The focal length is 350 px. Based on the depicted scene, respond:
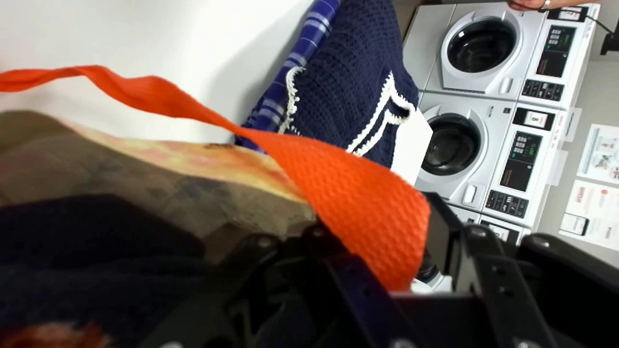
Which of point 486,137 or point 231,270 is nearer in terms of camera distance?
point 231,270

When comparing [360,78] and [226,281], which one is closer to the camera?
[226,281]

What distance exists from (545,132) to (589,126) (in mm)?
418

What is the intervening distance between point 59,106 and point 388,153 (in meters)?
0.452

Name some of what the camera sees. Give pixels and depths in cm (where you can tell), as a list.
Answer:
- navy cloth [96, 226]
- orange handle [358, 202]: 13.3 cm

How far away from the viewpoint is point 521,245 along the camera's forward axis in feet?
0.397

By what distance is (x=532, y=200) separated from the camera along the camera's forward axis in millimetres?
1967

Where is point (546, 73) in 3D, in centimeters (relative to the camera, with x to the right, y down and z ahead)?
(136.4, -59.5, 206.9)

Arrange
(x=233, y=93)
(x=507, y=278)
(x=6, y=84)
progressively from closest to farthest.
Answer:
(x=507, y=278) → (x=6, y=84) → (x=233, y=93)

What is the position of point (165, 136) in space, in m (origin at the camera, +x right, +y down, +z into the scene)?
(-0.144, -0.039, 0.350)

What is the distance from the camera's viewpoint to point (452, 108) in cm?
232.0

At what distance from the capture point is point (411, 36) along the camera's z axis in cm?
260.5

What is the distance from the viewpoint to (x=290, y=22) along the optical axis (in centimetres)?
44.6

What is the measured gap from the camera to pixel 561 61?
204.0cm

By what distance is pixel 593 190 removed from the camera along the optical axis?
2114mm

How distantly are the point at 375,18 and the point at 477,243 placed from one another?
433mm

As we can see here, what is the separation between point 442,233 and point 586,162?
8.460 feet

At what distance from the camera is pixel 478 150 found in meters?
2.188
